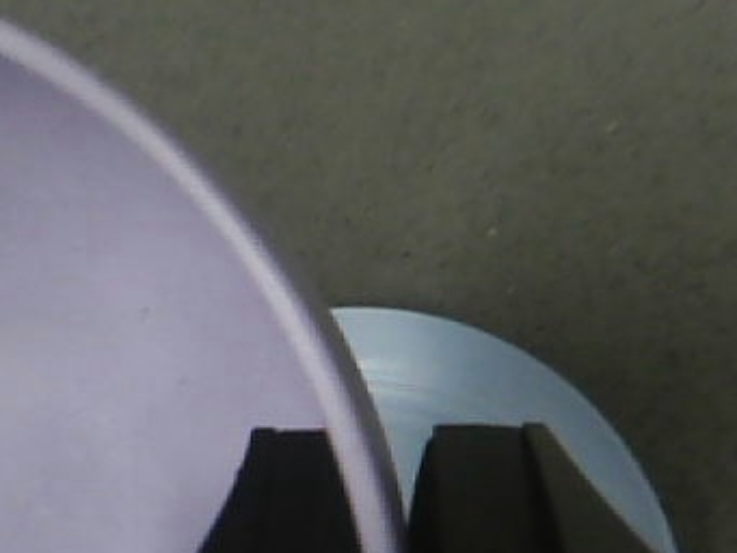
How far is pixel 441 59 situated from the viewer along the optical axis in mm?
529

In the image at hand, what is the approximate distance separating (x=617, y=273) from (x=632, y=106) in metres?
0.096

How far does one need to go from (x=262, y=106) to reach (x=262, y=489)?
442mm

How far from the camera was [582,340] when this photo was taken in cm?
41.9

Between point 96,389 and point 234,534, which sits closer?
point 234,534

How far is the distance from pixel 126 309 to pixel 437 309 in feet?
0.984

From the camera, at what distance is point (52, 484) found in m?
0.157

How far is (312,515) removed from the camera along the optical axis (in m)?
0.096

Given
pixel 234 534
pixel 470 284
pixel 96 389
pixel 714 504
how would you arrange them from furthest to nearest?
1. pixel 470 284
2. pixel 714 504
3. pixel 96 389
4. pixel 234 534

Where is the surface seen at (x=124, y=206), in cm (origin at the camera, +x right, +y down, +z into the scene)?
(-3.0, -0.9, 13.4)

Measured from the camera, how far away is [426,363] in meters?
0.396

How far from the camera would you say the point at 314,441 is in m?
0.108

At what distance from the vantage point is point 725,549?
36.1cm

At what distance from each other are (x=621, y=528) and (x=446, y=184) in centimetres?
39.0

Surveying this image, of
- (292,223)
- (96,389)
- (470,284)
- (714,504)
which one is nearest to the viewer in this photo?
(96,389)

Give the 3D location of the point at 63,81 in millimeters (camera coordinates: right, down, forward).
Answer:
(-31, -20, 111)

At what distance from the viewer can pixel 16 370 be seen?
15.6 centimetres

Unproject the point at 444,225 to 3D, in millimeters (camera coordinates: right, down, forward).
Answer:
(34, -22, 464)

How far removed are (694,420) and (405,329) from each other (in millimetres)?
110

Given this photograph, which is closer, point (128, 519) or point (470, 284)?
point (128, 519)

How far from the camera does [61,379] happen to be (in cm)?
15.4

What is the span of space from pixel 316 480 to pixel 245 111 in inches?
17.40

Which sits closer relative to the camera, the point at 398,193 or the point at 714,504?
the point at 714,504
